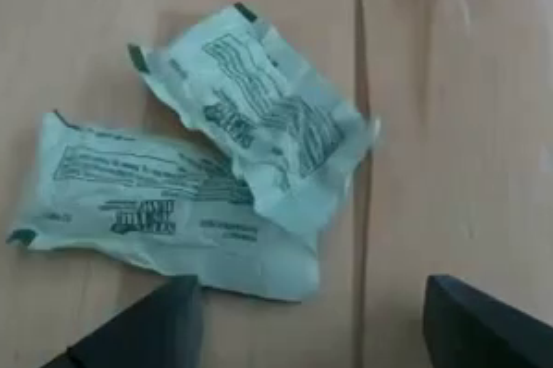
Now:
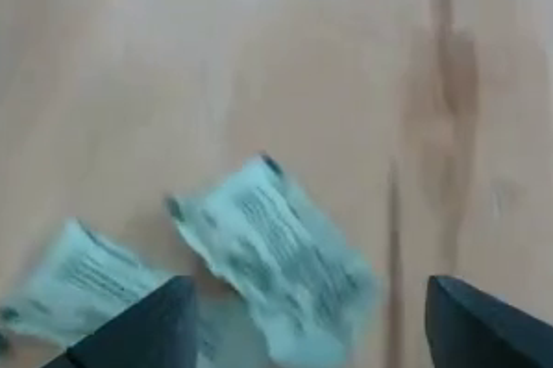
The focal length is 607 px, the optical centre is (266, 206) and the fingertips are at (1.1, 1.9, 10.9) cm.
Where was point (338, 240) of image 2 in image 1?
[324, 89]
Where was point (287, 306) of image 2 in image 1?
[270, 156]
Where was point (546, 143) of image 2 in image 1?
out of view
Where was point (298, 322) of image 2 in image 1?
[283, 172]
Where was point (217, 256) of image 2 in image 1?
[189, 108]
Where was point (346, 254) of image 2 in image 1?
[332, 102]
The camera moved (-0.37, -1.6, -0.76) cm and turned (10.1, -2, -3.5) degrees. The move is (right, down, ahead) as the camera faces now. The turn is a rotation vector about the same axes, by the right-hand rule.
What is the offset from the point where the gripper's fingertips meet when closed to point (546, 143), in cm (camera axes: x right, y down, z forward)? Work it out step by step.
Match in image 1: out of view, so can't triangulate
Depth ≈ 15.2 cm
Right of the camera = (x - centre x) * depth / focal length = (546 - 266) * 15.2 / 607 = 7.0 cm
Down from the camera = (y - centre y) * depth / focal length = (143 - 206) * 15.2 / 607 = -1.6 cm
Offset = (right, down, depth) - fingertips = (7.0, -1.6, 15.2) - (1.1, 1.9, 10.9) = (5.9, -3.5, 4.3) cm
Between the fingers? no
